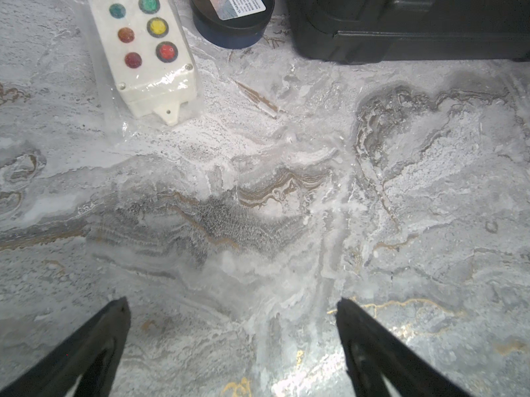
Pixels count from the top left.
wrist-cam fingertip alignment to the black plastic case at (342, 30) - Right 0.09m / up 0.11m
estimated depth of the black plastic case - 0.19m
